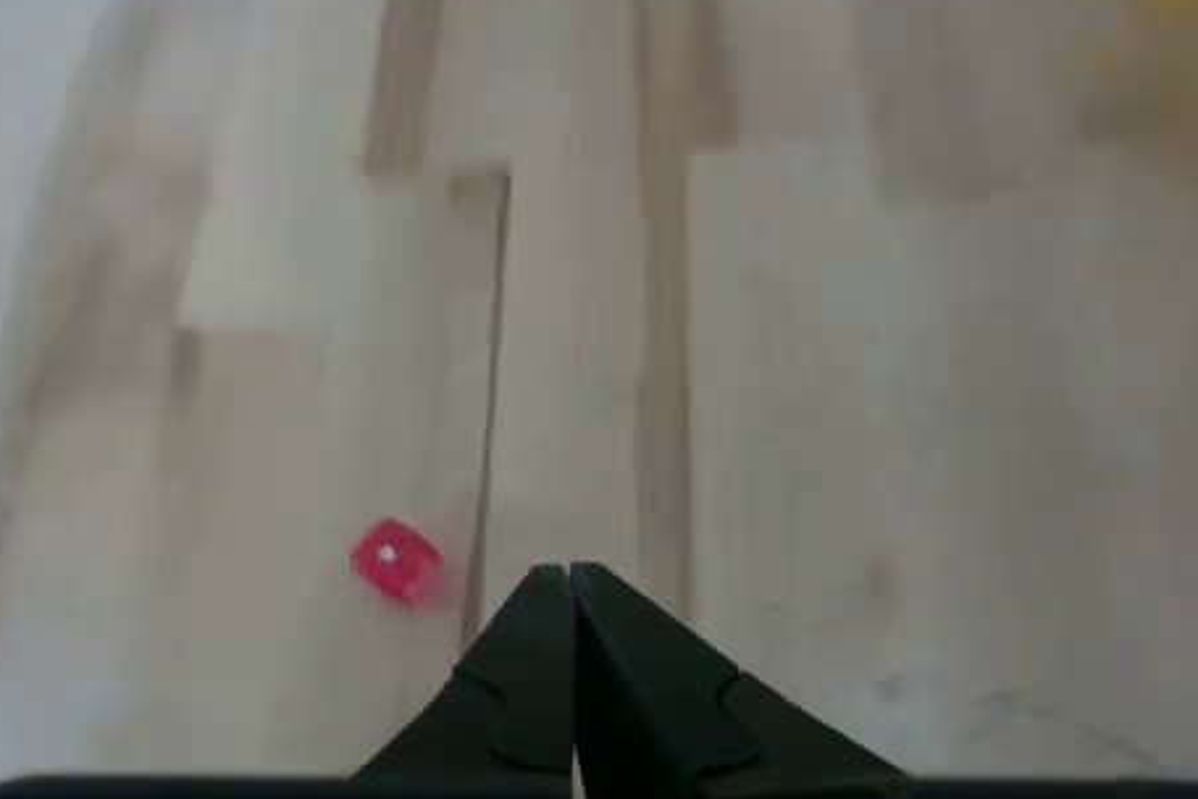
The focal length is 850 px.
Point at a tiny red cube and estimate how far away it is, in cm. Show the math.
Location: (395, 555)
Opposite edges: (367, 535), (437, 594)
Apparent span = sqrt((437 - 367)^2 + (594 - 535)^2) = 92 px
Real span: about 2.0 cm
Depth = focal length * real span / apparent span = 850 * 2.0 / 92 = 18.5 cm
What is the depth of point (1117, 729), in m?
0.146
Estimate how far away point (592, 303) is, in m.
0.201
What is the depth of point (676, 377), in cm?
18.9
